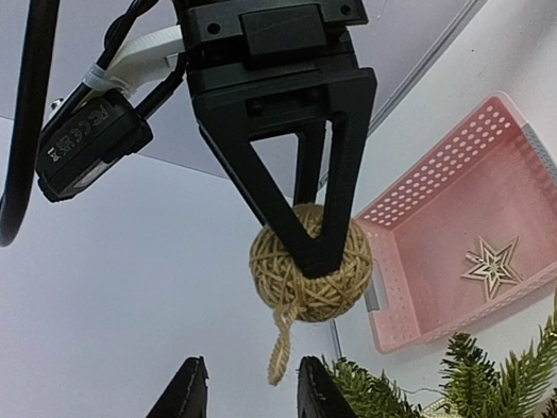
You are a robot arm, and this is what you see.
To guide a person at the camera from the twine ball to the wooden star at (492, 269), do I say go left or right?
right

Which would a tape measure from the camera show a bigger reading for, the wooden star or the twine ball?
the wooden star

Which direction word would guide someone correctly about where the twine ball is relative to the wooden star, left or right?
left

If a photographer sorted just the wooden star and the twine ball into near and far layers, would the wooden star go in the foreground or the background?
the background

